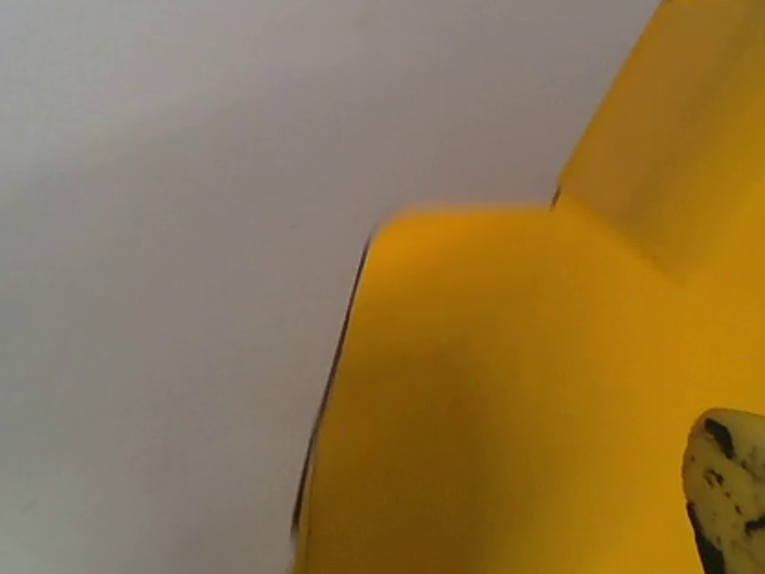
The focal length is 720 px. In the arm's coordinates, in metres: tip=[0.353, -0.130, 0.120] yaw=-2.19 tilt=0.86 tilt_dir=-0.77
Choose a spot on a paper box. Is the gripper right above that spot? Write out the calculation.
Paper box: pixel (523, 422)
Spot straight below the gripper: (255, 465)
Error right in the image ≈ 0.077 m
Error up in the image ≈ 0.013 m
Image right, in the arm's axes = (cos(yaw), sin(yaw)) = (cos(-2.19), sin(-2.19)) = (-0.580, -0.814)
Image up, in the arm's axes = (-sin(yaw), cos(yaw)) = (0.814, -0.580)
Move = error right · image right + error up · image up = 0.077 · (-0.580, -0.814) + 0.013 · (0.814, -0.580) = (-0.034, -0.070) m
New position = tip + move = (0.353, -0.130) + (-0.034, -0.070) = (0.319, -0.200) m
Length of the move = √((-0.034)² + (-0.070)²) = 0.078 m
Lined up (within 0.02 m)? 0.078 ≥ 0.02, so no
